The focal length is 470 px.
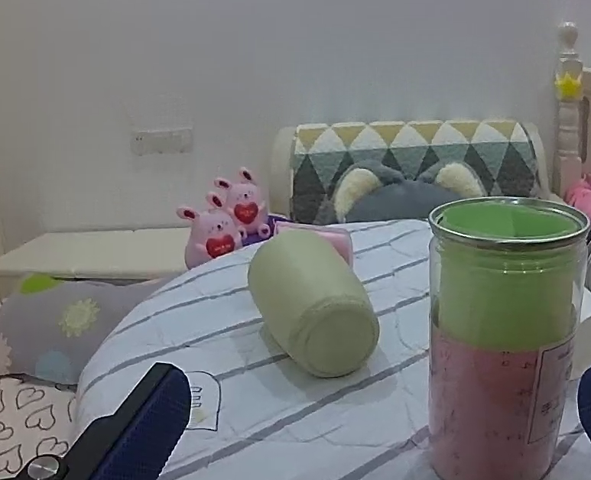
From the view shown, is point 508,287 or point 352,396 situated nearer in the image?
point 508,287

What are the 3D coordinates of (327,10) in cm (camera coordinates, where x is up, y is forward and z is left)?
(67.1, 126.7, -7.3)

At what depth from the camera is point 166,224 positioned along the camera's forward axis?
161.7 centimetres

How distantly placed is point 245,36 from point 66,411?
3.737 feet

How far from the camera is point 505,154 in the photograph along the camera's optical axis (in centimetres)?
112.3

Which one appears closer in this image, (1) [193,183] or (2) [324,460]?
(2) [324,460]

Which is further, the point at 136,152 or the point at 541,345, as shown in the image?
the point at 136,152

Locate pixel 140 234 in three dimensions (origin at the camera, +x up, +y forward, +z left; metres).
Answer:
(0.018, 1.596, 0.548)

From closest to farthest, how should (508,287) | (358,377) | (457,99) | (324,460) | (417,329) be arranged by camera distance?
(508,287)
(324,460)
(358,377)
(417,329)
(457,99)

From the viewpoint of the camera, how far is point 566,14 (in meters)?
1.101

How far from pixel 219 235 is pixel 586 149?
42.46 inches

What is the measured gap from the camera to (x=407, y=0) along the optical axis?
120.6cm

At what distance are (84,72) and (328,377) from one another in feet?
5.232

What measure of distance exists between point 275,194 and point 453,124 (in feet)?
1.735

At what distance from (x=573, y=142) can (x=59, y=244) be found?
173.9 cm

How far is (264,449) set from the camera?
0.237 metres

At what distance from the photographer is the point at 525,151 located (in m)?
1.117

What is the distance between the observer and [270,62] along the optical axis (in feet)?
4.448

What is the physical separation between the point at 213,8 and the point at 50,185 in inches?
36.75

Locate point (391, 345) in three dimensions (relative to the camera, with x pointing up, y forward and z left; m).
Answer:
(-0.077, 0.331, -0.068)

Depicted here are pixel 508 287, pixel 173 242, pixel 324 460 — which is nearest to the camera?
pixel 508 287

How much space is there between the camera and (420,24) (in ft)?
4.005

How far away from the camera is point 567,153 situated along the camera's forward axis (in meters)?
1.196
